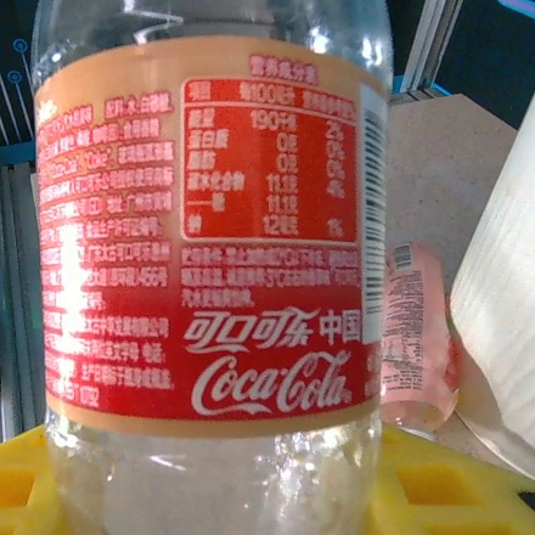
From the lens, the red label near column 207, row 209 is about 5.5 centimeters away.
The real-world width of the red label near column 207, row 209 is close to 4.9 centimeters.
